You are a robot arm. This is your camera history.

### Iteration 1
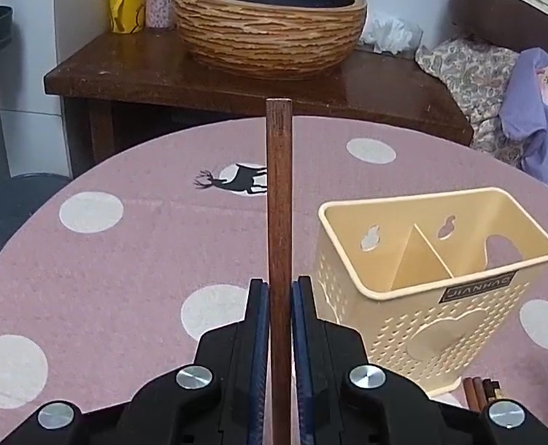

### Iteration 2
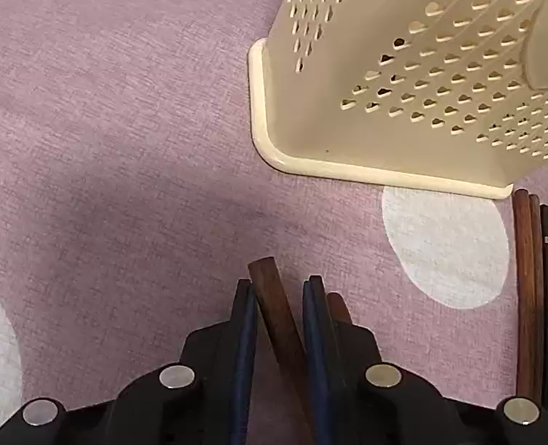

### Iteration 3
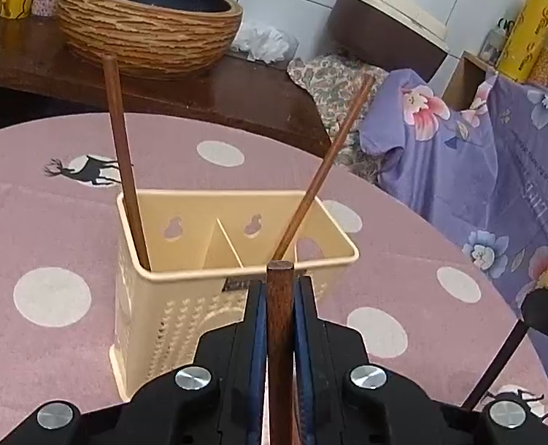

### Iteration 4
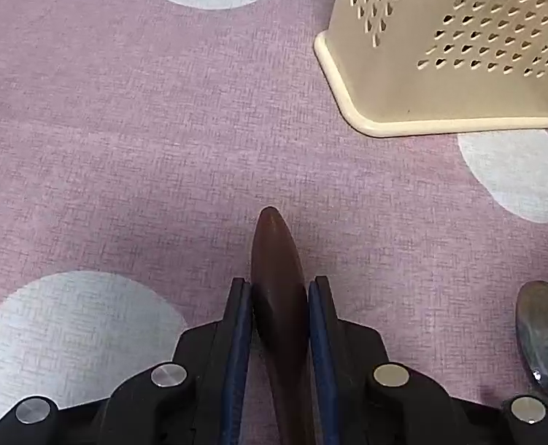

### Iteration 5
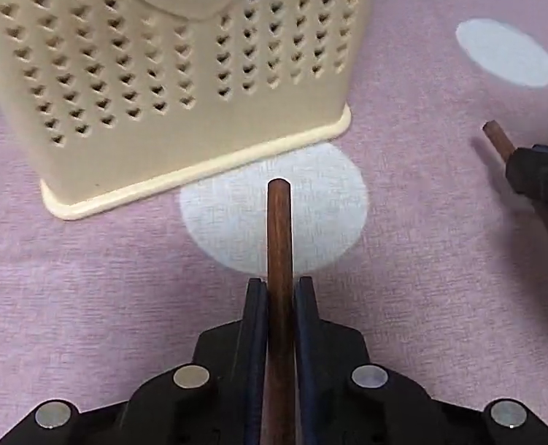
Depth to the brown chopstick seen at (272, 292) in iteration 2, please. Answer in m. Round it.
0.13 m
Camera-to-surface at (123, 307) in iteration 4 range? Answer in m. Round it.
0.12 m
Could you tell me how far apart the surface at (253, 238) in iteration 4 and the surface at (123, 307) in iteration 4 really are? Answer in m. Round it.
0.05 m
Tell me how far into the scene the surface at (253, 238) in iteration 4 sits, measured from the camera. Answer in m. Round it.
0.14 m
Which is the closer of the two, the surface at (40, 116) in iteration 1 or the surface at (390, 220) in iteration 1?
The surface at (390, 220) in iteration 1
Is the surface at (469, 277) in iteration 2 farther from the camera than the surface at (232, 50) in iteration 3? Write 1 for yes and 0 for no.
0
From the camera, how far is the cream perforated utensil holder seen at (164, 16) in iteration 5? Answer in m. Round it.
0.11 m
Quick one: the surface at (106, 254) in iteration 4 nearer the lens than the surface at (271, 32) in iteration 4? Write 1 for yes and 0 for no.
1
